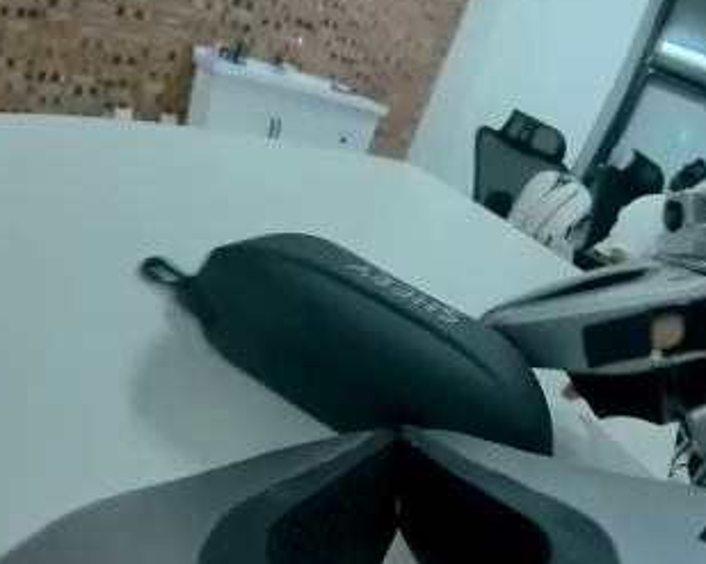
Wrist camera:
Identify the one closer to the camera: the spot at (677, 300) or the spot at (83, 170).
Answer:
spot at (677, 300)
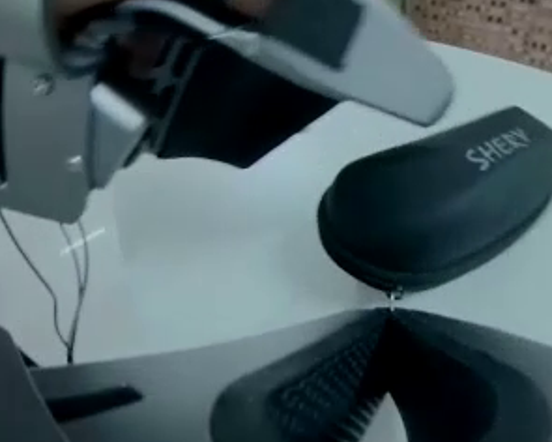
Identify the one closer to the camera: the spot at (360, 6) or the spot at (401, 8).
Answer:
spot at (360, 6)
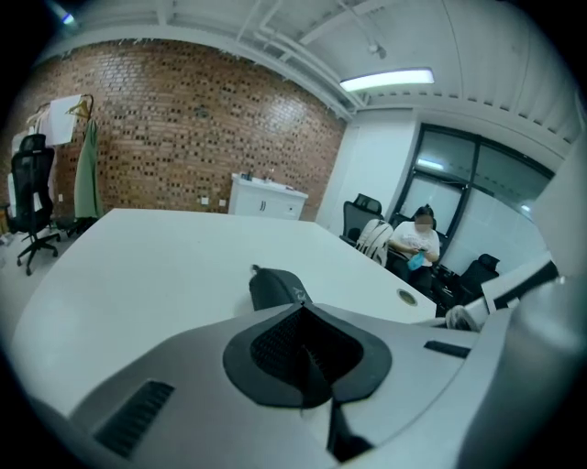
Identify the one closer to the camera: the spot at (334, 269) or the spot at (224, 190).
Answer:
spot at (334, 269)
